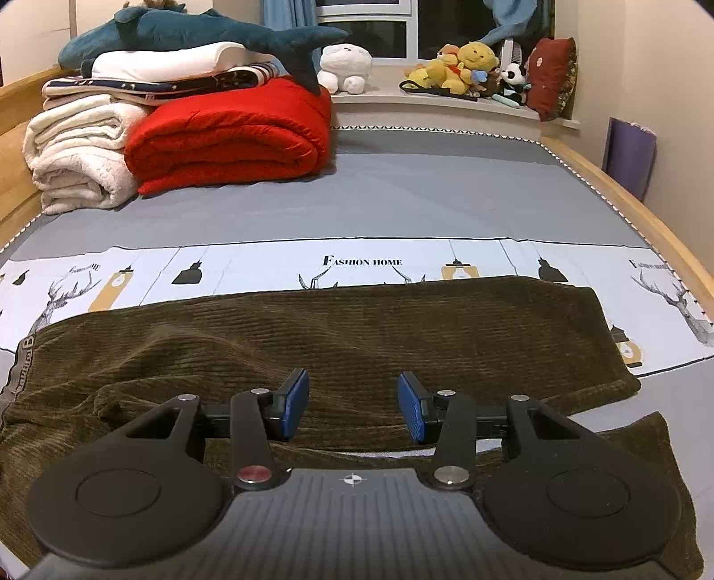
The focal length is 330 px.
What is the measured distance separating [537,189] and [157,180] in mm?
1065

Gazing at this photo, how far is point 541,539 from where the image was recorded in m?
0.036

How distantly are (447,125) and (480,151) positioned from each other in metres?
0.264

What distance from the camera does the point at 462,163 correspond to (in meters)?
0.887

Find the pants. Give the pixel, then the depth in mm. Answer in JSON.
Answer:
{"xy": [335, 339], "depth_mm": 382}

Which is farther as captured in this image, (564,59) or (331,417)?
(564,59)

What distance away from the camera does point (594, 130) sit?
936 mm

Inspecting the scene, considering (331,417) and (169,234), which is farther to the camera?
(169,234)

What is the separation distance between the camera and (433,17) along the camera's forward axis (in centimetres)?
141.9

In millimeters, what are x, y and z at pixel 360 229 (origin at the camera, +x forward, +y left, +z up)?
(608, -13, 128)

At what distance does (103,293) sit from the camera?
0.498 meters

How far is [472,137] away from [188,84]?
3.278ft

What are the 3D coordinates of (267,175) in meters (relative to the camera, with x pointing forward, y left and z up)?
(0.801, 0.221, 0.320)

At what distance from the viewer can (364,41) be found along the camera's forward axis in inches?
62.38

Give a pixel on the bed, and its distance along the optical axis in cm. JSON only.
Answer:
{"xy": [402, 192], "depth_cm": 73.1}

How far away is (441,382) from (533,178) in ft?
2.557

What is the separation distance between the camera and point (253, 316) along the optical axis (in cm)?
41.3

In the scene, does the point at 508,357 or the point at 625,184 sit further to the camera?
the point at 625,184

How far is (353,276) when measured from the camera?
504 millimetres
